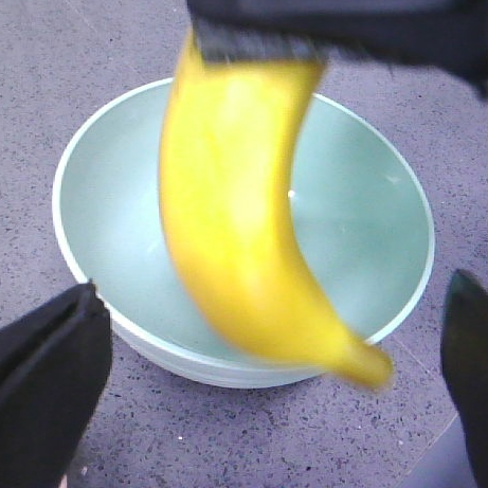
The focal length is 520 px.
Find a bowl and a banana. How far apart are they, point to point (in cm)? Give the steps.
Bowl: at (362, 218), depth ≈ 33.0 cm
Banana: at (233, 118), depth ≈ 14.7 cm
Gap across the image ≈ 6.8 cm
Depth gap = 33.0 - 14.7 = 18.3 cm
Straight-line distance = sqrt(gap across the image^2 + depth gap^2) = sqrt(6.8^2 + 18.3^2) = 19.5 cm
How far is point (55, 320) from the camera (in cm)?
8.6
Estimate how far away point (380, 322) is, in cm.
25.1
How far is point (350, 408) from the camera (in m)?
0.310
